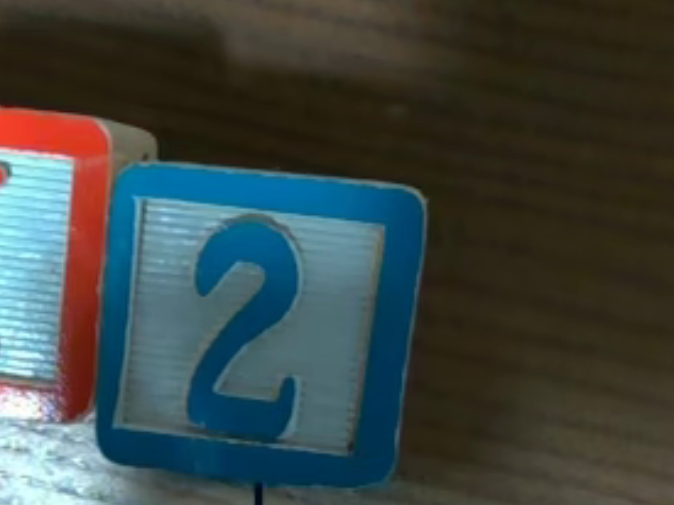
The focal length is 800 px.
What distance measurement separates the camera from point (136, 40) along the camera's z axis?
10.1 centimetres

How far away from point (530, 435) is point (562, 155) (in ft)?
0.122

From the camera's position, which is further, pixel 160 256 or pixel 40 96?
pixel 40 96

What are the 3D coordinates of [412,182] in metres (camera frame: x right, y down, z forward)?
(0.009, -0.009, 0.106)

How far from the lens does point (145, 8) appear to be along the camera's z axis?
10.1 centimetres

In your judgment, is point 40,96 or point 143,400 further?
point 40,96

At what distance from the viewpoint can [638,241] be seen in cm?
10.9

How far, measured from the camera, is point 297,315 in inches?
3.01

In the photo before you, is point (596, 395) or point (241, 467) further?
point (596, 395)

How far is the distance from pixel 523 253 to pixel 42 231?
0.062 metres

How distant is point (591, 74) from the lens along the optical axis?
0.106 meters

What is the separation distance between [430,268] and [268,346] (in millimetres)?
36

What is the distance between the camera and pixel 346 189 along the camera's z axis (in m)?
0.076

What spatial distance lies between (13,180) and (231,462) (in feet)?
0.114

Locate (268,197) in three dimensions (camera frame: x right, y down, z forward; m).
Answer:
(-0.007, -0.005, 0.075)

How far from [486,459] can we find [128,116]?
6.6cm

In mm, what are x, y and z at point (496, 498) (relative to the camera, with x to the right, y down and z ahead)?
(21, 34, 111)

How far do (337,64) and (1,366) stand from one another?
0.184 ft

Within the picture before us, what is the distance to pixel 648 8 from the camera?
0.106 meters

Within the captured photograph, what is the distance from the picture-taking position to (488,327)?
0.109 m

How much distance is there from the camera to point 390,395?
3.09 inches
